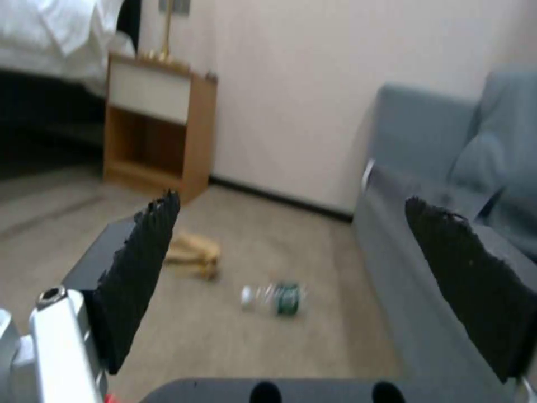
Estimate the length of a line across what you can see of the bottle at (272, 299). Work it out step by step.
Real span ≈ 16.0 cm
Opposite edges: (240, 299), (300, 299)
Apparent span = 300 - 240 = 60 px
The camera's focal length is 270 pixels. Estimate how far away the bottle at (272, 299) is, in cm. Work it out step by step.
Distance = focal length × real span / apparent span = 270 × 16.0 / 60 = 72.0 cm
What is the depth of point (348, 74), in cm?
140.1
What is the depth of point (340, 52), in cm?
139.0
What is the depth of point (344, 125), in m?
1.441
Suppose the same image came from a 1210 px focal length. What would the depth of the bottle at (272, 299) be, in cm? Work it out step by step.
Distance = focal length × real span / apparent span = 1210 × 16.0 / 60 = 322.7 cm
